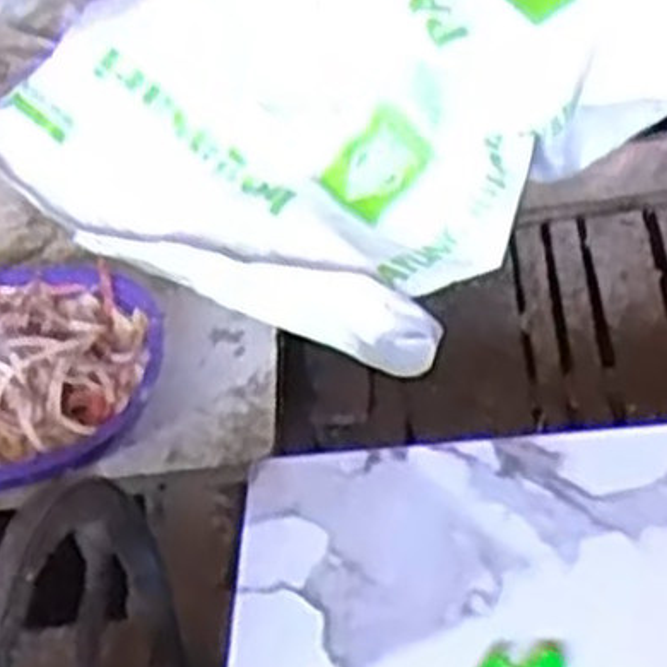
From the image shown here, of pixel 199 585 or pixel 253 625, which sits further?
pixel 199 585

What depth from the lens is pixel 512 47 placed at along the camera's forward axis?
3.568ft

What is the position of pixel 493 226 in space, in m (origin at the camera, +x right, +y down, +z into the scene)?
(0.137, -0.092, 1.115)

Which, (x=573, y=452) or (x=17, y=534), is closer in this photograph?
(x=17, y=534)

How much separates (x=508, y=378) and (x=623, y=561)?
605mm

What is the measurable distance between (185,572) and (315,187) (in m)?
0.34

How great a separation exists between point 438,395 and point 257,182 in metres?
0.27

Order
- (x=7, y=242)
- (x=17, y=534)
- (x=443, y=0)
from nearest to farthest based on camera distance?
(x=17, y=534)
(x=443, y=0)
(x=7, y=242)

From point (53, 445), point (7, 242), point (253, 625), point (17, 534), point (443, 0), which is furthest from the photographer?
point (7, 242)

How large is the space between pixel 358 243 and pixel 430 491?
1.332 ft

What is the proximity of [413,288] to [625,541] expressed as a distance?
1.391ft

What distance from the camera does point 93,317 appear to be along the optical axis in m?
1.07

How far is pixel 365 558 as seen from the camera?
2.295ft

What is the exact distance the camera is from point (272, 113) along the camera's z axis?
3.694 feet

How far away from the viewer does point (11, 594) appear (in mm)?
567

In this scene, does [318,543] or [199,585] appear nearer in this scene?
[318,543]

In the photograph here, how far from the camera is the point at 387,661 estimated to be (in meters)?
0.65

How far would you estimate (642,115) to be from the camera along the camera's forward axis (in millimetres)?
1177

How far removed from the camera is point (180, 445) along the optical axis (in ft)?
3.48

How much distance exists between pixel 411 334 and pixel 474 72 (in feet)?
0.75

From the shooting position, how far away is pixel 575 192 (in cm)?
129.7

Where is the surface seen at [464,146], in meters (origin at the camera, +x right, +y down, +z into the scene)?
(0.111, -0.158, 1.103)

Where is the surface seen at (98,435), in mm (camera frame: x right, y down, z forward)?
(-176, 77, 1003)
